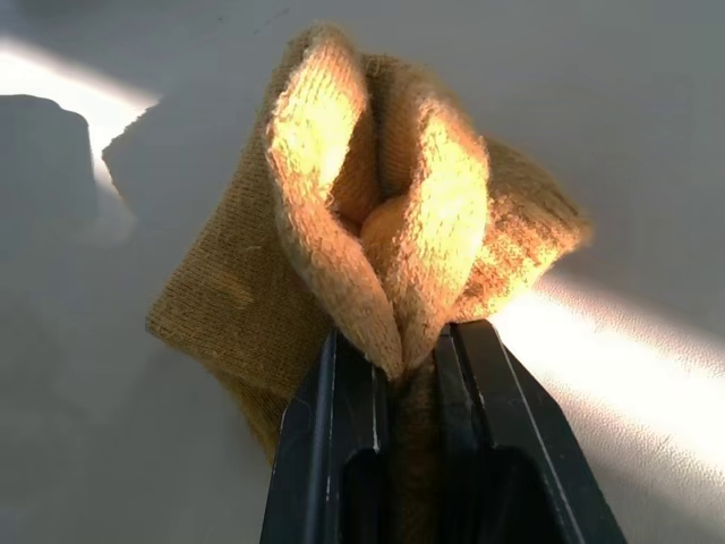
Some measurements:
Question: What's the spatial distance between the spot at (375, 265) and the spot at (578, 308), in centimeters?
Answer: 5.4 cm

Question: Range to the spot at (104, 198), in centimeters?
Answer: 14.3 cm

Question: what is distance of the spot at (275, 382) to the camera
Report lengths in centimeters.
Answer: 8.4 cm

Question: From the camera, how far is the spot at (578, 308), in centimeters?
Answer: 9.7 cm

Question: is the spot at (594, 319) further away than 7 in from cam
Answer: no

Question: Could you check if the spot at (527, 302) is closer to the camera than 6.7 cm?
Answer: no

